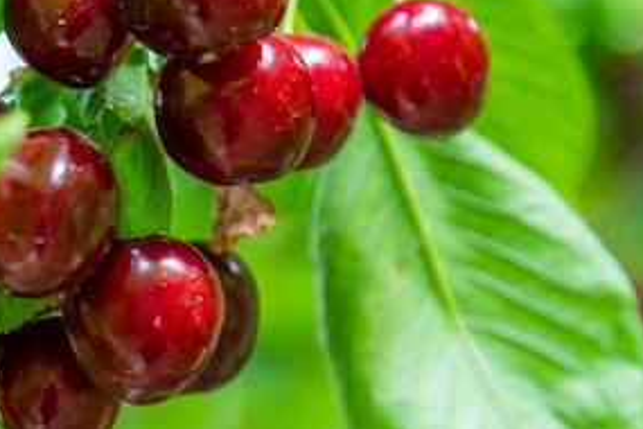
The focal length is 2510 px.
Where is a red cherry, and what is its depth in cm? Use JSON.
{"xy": [425, 66], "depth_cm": 35.7}
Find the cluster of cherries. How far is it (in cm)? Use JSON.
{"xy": [75, 188], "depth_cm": 30.5}
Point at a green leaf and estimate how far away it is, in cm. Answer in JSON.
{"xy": [483, 348], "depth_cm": 38.8}
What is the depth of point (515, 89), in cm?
43.2
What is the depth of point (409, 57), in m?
0.358
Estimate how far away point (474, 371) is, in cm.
38.4
